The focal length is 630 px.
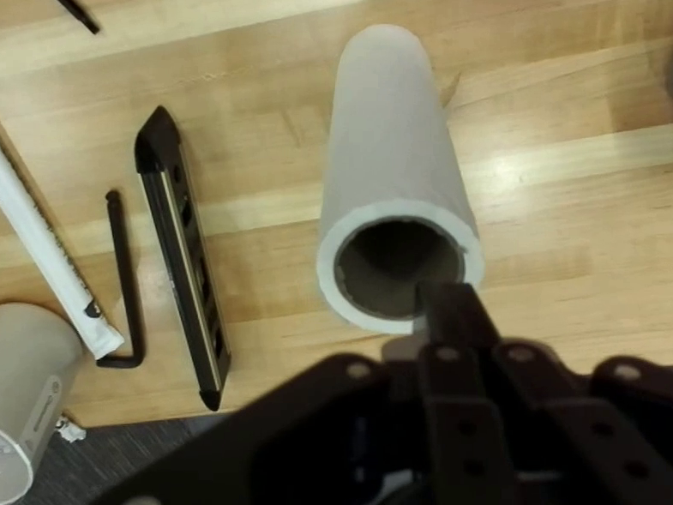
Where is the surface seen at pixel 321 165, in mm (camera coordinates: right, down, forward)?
(-9, -56, 405)

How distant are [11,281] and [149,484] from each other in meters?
0.44

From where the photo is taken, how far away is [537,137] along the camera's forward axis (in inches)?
15.19

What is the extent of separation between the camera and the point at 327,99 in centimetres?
38.0

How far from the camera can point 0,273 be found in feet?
1.54

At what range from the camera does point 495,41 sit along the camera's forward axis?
0.36 meters

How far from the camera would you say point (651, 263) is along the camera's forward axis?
0.43 m

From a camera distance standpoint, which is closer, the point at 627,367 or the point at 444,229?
the point at 627,367

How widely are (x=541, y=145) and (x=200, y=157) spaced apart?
0.705ft

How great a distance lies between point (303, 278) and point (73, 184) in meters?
0.17

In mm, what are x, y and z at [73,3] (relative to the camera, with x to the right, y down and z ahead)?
(-147, -139, 353)

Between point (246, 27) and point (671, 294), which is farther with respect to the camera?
point (671, 294)

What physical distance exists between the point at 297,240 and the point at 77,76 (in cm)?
17.2

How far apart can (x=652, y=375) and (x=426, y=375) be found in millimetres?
42

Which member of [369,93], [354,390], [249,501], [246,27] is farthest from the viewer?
[246,27]

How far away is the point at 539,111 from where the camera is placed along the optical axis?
0.38 m

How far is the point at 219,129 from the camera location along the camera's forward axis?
395mm

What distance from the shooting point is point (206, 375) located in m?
0.45

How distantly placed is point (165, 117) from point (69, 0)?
80 millimetres

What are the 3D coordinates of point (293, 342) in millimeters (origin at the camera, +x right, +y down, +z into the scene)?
(-34, 70, 491)

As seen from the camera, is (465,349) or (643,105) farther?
(643,105)

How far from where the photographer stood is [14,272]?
468mm

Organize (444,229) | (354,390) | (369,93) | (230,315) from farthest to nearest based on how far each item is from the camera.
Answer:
(230,315) → (369,93) → (444,229) → (354,390)
